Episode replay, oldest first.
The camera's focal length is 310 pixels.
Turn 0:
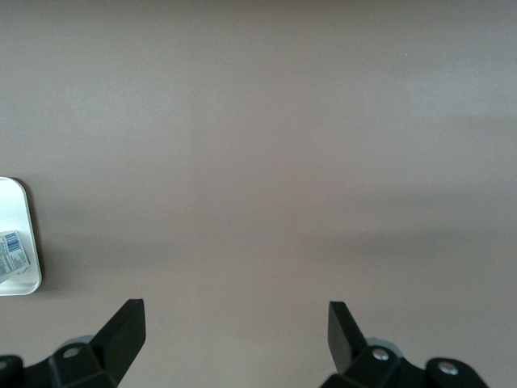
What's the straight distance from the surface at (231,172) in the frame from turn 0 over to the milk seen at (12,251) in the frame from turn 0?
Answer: The distance from the surface at (231,172) in the frame from turn 0 to the milk seen at (12,251) in the frame from turn 0 is 413 mm.
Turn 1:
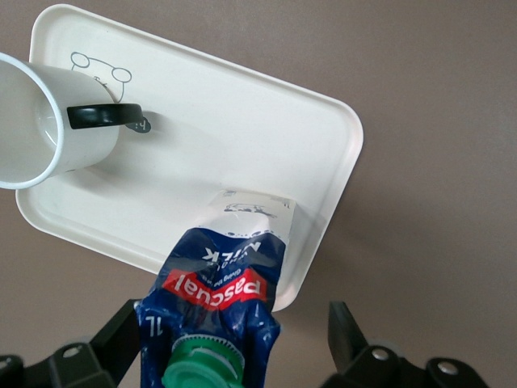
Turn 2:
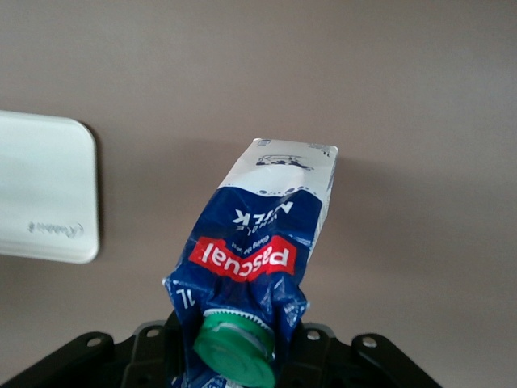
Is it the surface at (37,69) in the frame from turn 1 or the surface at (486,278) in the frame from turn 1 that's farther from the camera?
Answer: Of the surface at (37,69) in the frame from turn 1 and the surface at (486,278) in the frame from turn 1, the more distant from the viewpoint is the surface at (486,278) in the frame from turn 1.
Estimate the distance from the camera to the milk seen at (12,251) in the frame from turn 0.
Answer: The camera sees the milk seen at (12,251) in the frame from turn 0 at a depth of 548 mm.
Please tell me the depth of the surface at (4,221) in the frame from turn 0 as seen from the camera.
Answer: Seen from the camera, the surface at (4,221) in the frame from turn 0 lies at a depth of 560 mm.
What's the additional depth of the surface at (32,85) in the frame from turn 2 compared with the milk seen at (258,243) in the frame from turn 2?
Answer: The distance from the camera to the surface at (32,85) in the frame from turn 2 exceeds that to the milk seen at (258,243) in the frame from turn 2 by 295 mm.
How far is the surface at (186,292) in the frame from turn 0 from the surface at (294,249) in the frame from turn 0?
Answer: Taking depth into account, the surface at (186,292) in the frame from turn 0 and the surface at (294,249) in the frame from turn 0 are 215 mm apart.
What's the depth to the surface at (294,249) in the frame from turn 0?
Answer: The depth at the surface at (294,249) in the frame from turn 0 is 556 mm.
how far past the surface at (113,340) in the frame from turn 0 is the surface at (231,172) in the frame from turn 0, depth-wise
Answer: Along the optical axis, the surface at (231,172) in the frame from turn 0 lies beyond the surface at (113,340) in the frame from turn 0 by 418 mm.
